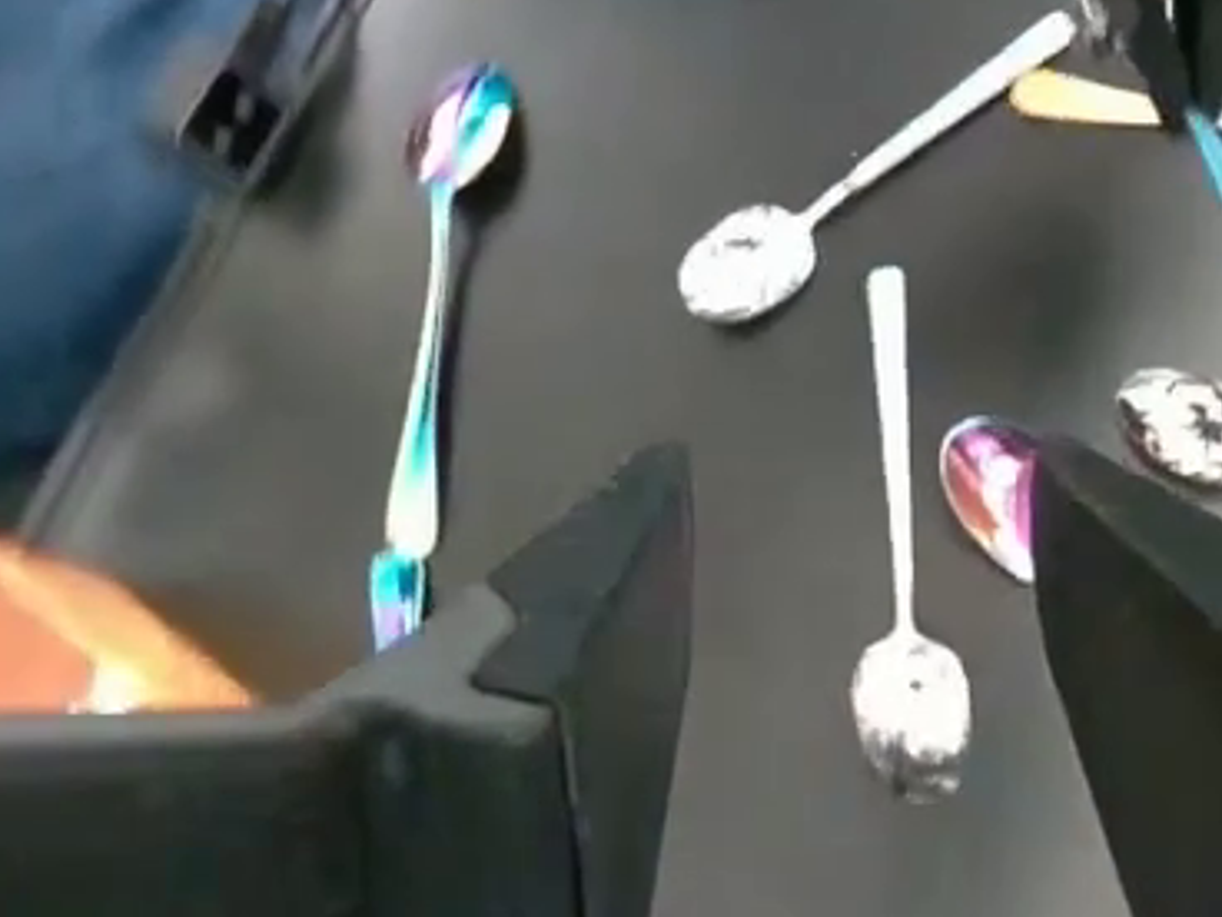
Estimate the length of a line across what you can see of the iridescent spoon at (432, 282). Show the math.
Actual span ≈ 22.2 cm
Endpoints: (372, 618), (470, 72)
Span in the image = √((470 − 372)² + (618 − 72)²) = 555 px
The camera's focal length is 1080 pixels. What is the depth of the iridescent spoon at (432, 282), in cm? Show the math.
Distance = focal length × actual span / span in the image = 1080 × 22.2 / 555 = 43.2 cm
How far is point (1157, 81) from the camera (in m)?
0.259
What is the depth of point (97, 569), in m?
0.427
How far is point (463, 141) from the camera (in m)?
0.438
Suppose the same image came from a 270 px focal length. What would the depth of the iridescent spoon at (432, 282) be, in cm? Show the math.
Distance = focal length × actual span / span in the image = 270 × 22.2 / 555 = 10.8 cm
